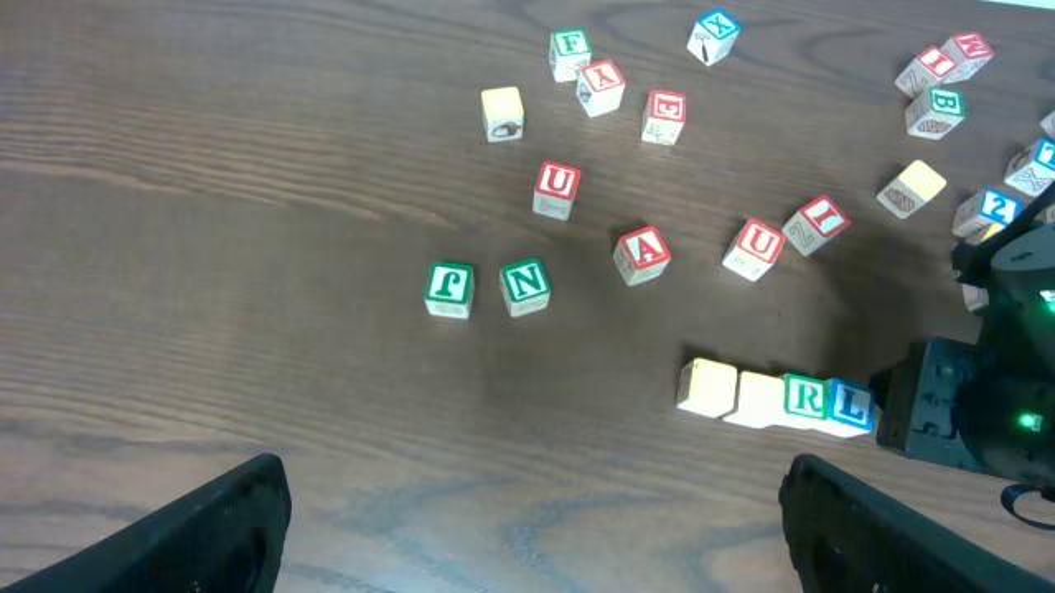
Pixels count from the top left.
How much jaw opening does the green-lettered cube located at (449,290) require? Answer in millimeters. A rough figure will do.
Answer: 31
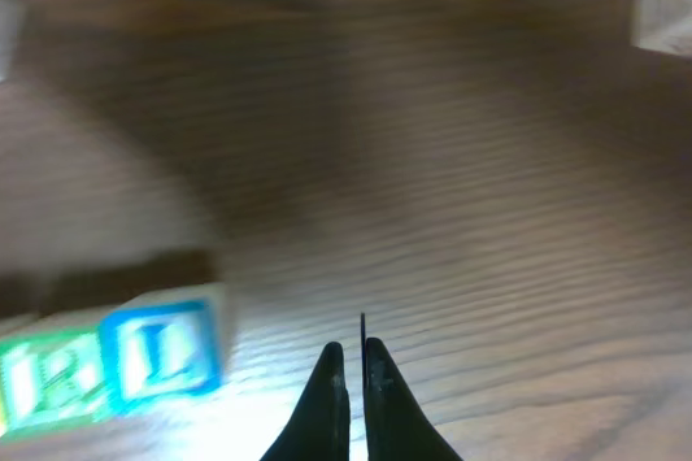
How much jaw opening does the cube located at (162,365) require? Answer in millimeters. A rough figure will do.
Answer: 31
